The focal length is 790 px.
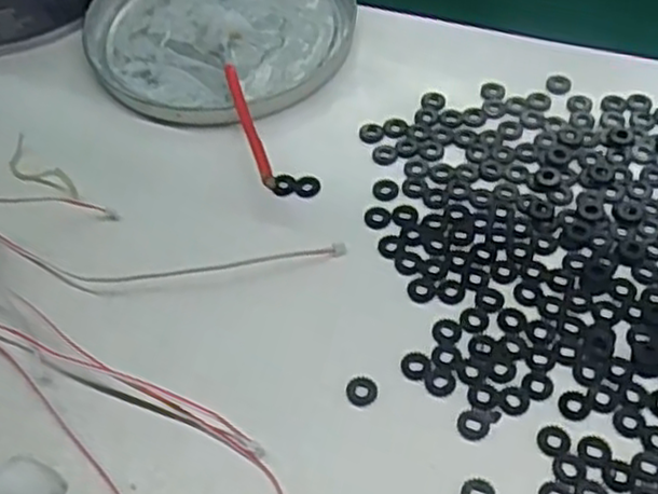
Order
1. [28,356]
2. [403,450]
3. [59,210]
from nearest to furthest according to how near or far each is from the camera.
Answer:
[403,450], [28,356], [59,210]

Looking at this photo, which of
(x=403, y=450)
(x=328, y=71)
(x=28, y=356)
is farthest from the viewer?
(x=328, y=71)

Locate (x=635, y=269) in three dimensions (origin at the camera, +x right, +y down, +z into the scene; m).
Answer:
(0.115, 0.008, 0.294)

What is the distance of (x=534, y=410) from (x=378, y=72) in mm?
175

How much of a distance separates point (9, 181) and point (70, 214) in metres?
0.04

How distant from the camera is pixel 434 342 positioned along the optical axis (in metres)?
0.28

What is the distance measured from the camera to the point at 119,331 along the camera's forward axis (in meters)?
0.29

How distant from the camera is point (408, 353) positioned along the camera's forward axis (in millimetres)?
280

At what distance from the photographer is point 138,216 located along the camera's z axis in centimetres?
32.7

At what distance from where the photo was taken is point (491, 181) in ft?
1.07

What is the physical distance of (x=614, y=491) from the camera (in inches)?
9.69

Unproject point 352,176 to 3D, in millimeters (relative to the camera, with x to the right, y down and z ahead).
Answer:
(10, -30, 330)

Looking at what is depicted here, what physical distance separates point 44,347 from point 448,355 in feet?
0.47

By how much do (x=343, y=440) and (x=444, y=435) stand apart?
34 mm

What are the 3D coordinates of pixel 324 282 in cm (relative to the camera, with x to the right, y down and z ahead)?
(-0.2, 1.3, 30.2)

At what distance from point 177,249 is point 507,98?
0.523ft

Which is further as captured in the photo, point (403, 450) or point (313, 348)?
point (313, 348)

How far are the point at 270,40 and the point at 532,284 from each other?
0.594 ft

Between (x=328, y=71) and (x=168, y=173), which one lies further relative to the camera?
(x=328, y=71)

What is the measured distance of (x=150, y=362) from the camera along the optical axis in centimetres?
27.6

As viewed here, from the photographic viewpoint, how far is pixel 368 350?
0.28 meters

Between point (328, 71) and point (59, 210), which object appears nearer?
point (59, 210)

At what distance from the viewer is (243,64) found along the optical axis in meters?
0.38
